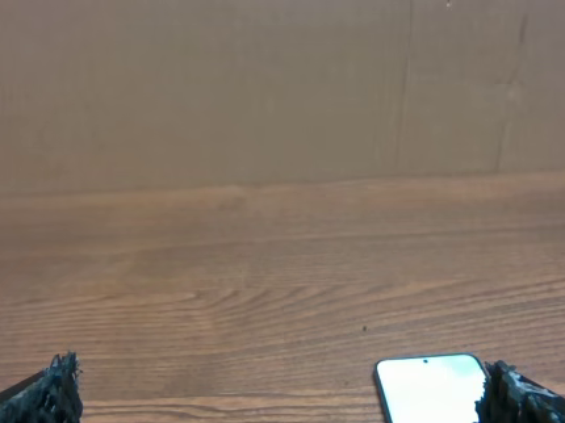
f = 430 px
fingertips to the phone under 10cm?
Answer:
no
